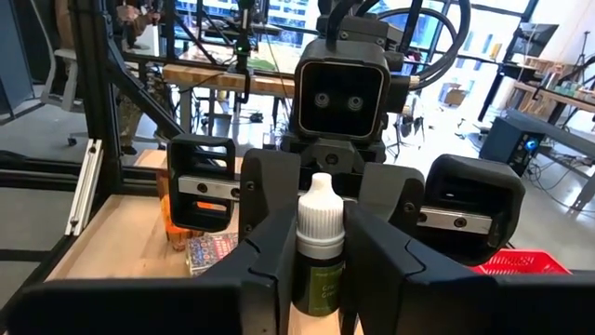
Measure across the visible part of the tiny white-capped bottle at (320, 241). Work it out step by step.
Physical size ≈ 4.6 cm
Edges: (315, 316), (325, 173)
Size in the image = √((325 - 315)² + (316 - 173)²) = 143 px
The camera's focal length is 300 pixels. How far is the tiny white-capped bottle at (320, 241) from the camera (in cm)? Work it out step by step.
Distance from the camera = focal length · physical size / size in the image = 300 · 4.6 / 143 = 9.7 cm
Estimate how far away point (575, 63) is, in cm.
319.0
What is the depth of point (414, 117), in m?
3.519
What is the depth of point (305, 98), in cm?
16.5
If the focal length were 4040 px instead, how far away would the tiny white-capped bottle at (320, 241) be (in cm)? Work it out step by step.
Distance from the camera = focal length · physical size / size in the image = 4040 · 4.6 / 143 = 130.0 cm
